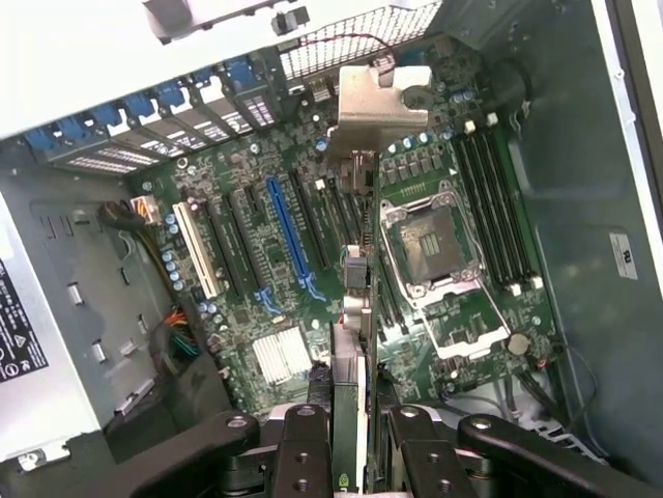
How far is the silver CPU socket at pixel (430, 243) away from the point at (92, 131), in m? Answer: About 0.27 m apart.
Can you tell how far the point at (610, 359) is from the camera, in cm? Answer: I'd say 31 cm.
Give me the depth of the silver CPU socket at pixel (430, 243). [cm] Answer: I'd estimate 37 cm.
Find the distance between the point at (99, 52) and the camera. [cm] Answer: Somewhere near 36 cm.
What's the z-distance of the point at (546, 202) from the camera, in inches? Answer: Roughly 13 in.
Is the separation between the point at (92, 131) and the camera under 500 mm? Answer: Yes.
